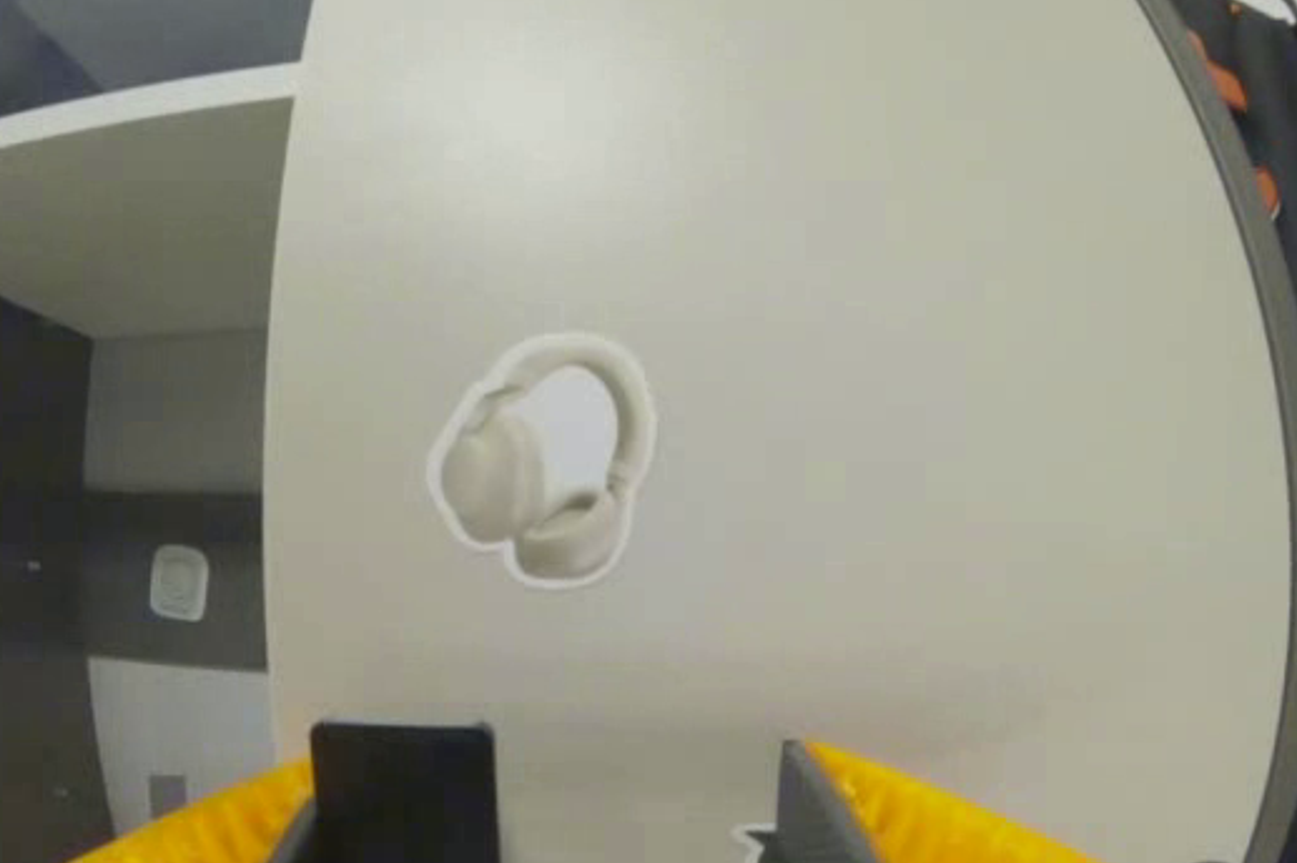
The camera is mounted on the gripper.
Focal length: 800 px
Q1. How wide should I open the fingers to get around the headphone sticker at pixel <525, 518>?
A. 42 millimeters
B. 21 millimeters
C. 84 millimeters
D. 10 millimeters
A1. A. 42 millimeters

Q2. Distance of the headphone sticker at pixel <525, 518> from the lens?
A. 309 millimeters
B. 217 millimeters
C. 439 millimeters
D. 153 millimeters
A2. D. 153 millimeters

